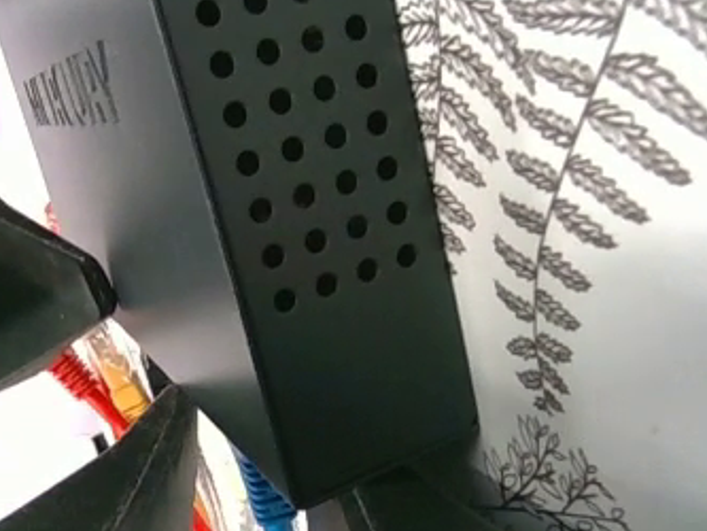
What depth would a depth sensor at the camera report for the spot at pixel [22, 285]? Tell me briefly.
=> I'd estimate 17.7 cm.
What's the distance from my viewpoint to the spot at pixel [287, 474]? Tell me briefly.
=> The depth is 9.5 cm.
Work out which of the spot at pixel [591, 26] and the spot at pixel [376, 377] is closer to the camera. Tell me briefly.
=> The spot at pixel [591, 26] is the nearer one.
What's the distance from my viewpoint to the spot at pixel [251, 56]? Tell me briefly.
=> About 8.4 cm from the camera.
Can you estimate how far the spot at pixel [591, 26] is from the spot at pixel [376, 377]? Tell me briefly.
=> It's about 4.6 cm.
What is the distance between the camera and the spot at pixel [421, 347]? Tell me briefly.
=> Roughly 9.7 cm.
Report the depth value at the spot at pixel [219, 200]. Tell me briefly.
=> 8.6 cm, roughly.
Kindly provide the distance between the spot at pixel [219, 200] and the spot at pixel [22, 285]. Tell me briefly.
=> 10.9 cm or so.
